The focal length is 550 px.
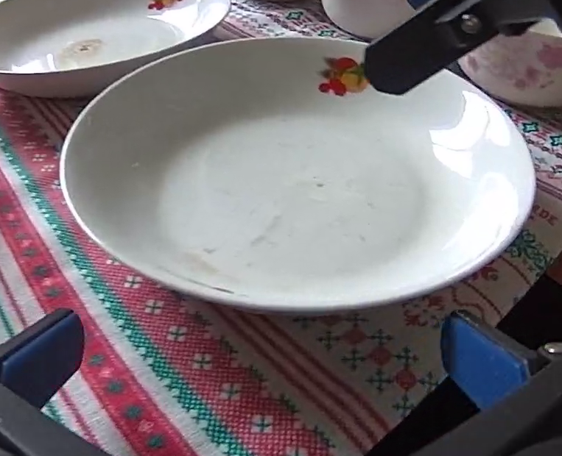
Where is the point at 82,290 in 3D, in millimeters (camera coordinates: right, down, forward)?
(-71, 23, 187)

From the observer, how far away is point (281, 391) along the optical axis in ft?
0.517

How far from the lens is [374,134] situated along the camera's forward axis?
0.255 m

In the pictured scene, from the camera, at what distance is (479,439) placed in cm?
6.9

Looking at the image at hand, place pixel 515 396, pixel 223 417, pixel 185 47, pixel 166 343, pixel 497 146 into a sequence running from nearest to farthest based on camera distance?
pixel 515 396, pixel 223 417, pixel 166 343, pixel 497 146, pixel 185 47

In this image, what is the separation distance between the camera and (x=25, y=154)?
253 mm

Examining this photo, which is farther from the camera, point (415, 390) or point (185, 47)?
point (185, 47)

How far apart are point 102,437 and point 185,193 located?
0.112 meters

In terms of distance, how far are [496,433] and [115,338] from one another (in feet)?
0.435

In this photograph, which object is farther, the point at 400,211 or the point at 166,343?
the point at 400,211

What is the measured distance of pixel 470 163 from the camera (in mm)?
222

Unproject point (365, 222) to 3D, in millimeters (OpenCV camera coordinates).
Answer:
(33, -2, 212)

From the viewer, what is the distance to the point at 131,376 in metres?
0.161

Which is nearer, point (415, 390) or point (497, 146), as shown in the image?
point (415, 390)

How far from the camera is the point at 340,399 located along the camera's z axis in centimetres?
15.4

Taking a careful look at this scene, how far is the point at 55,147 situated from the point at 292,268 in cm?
14.2

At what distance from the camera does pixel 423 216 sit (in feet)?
0.695

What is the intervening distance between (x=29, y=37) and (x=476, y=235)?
324 mm

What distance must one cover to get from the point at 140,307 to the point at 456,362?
0.351 ft

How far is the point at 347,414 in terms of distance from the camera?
15.1 cm

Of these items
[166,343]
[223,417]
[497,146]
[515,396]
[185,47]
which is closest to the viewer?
[515,396]

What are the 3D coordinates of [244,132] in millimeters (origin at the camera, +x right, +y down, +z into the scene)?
(-18, -46, 259)

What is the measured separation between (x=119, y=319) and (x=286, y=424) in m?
0.068
